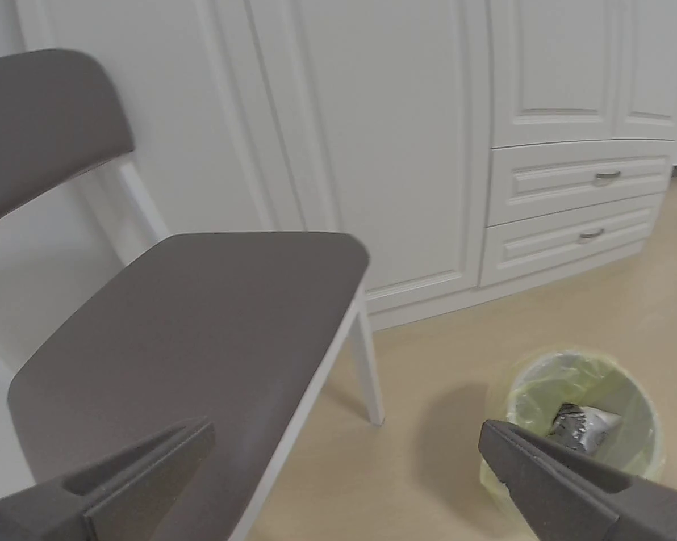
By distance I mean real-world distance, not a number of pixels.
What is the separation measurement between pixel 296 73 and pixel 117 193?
0.38 meters

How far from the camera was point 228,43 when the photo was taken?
1.223 ft

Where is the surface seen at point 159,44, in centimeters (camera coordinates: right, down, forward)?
(-27.9, -35.3, 34.9)

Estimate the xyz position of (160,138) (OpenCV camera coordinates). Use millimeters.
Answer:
(-301, -225, 431)

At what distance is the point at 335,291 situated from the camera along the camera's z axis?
0.894ft

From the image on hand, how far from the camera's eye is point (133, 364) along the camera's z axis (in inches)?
9.12

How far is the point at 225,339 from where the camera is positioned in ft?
0.79

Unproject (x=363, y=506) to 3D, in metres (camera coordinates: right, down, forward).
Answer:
(0.044, 0.429, 0.442)

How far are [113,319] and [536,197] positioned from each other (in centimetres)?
83.3

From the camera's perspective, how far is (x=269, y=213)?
548 millimetres

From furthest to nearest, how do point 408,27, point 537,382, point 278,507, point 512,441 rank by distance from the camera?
point 278,507 → point 408,27 → point 537,382 → point 512,441

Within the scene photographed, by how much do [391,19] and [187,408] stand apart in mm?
574

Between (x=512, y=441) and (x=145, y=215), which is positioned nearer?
(x=512, y=441)

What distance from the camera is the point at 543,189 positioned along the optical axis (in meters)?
0.60

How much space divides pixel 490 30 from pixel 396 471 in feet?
2.74

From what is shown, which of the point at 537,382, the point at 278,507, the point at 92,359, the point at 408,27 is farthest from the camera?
the point at 278,507

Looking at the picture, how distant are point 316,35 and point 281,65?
71 millimetres

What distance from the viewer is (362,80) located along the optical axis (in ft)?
1.43

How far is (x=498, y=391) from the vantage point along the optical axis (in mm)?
382

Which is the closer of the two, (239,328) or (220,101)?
(239,328)

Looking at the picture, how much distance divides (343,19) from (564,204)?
0.66m

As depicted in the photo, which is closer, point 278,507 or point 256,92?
point 256,92

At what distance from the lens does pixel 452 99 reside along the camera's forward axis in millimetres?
470
